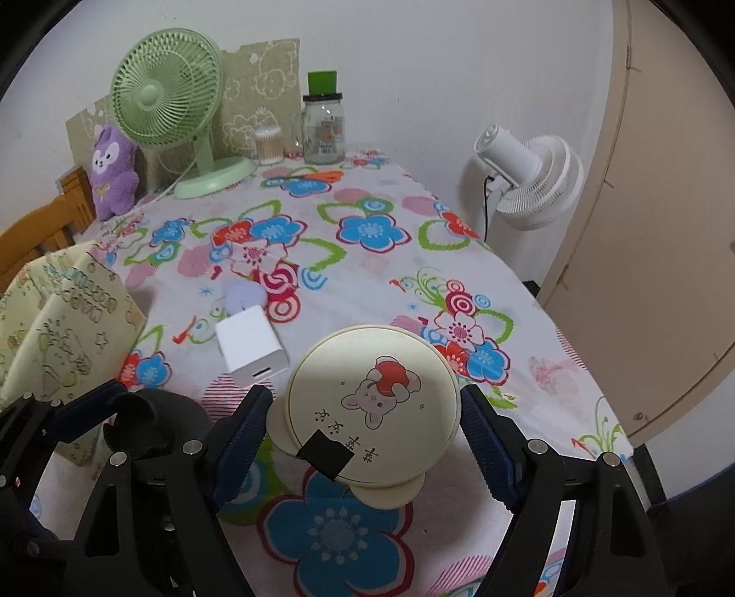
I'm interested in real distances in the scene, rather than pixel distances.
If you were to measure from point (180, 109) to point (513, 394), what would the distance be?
1.709 ft

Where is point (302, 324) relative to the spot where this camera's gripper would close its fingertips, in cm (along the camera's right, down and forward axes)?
(-5.0, -2.9, 8.4)

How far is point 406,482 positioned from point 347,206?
1.078ft

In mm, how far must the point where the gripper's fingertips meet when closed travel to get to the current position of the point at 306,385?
31

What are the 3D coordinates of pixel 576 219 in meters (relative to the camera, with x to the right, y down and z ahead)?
(0.869, -0.391, 0.877)

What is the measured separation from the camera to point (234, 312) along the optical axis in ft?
0.695

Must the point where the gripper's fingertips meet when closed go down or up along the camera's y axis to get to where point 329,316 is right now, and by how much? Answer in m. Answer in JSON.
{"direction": "up", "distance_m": 0.035}

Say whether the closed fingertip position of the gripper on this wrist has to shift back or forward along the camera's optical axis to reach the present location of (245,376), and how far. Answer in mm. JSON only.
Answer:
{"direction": "forward", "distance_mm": 39}

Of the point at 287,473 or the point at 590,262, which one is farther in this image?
the point at 590,262

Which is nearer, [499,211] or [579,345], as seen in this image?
[499,211]

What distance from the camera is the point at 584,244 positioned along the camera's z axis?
2.870ft

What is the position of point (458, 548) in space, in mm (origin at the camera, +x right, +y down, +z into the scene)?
(50, 127, 108)

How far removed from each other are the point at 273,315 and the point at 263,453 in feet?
0.362

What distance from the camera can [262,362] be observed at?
0.170 meters

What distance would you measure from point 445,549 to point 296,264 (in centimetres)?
25.8

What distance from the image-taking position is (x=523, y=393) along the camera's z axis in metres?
0.173

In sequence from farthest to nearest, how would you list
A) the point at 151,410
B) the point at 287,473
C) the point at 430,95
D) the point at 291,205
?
the point at 430,95, the point at 291,205, the point at 287,473, the point at 151,410

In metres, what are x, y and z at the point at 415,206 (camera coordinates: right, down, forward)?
(0.066, -0.143, 0.353)

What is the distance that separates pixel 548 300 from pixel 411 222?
1.170m

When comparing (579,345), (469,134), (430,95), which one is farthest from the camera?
(579,345)

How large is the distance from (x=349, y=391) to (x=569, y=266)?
1.273 m

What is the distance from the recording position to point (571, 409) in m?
0.161

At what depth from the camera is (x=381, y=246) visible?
28.5 cm

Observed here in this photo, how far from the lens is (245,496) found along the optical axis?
0.416 feet

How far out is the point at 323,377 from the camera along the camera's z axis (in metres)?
0.116

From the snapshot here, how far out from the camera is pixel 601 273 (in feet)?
2.707

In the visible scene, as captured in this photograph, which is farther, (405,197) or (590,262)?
(590,262)
